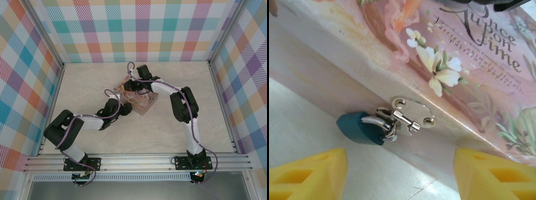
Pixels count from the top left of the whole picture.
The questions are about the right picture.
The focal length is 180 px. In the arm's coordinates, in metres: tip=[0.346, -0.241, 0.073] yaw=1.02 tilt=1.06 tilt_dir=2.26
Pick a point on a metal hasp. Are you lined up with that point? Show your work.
Metal hasp: at (413, 114)
Going straight down, the gripper lands at: (363, 168)
Offset right in the image ≈ -0.004 m
Offset up in the image ≈ 0.016 m
Image right, in the arm's axes = (cos(yaw), sin(yaw)) = (cos(1.02), sin(1.02)) = (0.523, 0.852)
Image up, in the arm's axes = (-sin(yaw), cos(yaw)) = (-0.852, 0.523)
Move = offset right × image right + offset up × image up = -0.004 × (0.523, 0.852) + 0.016 × (-0.852, 0.523) = (-0.016, 0.005) m
Goal = tip + move = (0.346, -0.241) + (-0.016, 0.005) = (0.330, -0.236) m
Length of the move = √((-0.016)² + 0.005²) = 0.017 m
Lined up (within 0.02 m)? 0.017 < 0.02, so yes
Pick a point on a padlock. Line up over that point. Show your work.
Padlock: at (357, 127)
Going straight down, the gripper lands at: (363, 168)
Offset right in the image ≈ -0.019 m
Offset up in the image ≈ 0.016 m
Image right, in the arm's axes = (cos(yaw), sin(yaw)) = (cos(1.02), sin(1.02)) = (0.523, 0.852)
Image up, in the arm's axes = (-sin(yaw), cos(yaw)) = (-0.852, 0.523)
Move = offset right × image right + offset up × image up = -0.019 × (0.523, 0.852) + 0.016 × (-0.852, 0.523) = (-0.024, -0.008) m
Goal = tip + move = (0.346, -0.241) + (-0.024, -0.008) = (0.322, -0.249) m
Length of the move = √((-0.024)² + (-0.008)²) = 0.025 m
Already lined up (within 0.02 m)? 0.025 ≥ 0.02, so no
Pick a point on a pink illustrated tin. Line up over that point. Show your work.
Pink illustrated tin: at (476, 70)
Going straight down, the gripper lands at: (363, 168)
Offset right in the image ≈ 0.030 m
Offset up in the image ≈ 0.044 m
Image right, in the arm's axes = (cos(yaw), sin(yaw)) = (cos(1.02), sin(1.02)) = (0.523, 0.852)
Image up, in the arm's axes = (-sin(yaw), cos(yaw)) = (-0.852, 0.523)
Move = offset right × image right + offset up × image up = 0.030 × (0.523, 0.852) + 0.044 × (-0.852, 0.523) = (-0.022, 0.049) m
Goal = tip + move = (0.346, -0.241) + (-0.022, 0.049) = (0.324, -0.192) m
Length of the move = √((-0.022)² + 0.049²) = 0.054 m
Already lined up (within 0.02 m)? 0.054 ≥ 0.02, so no
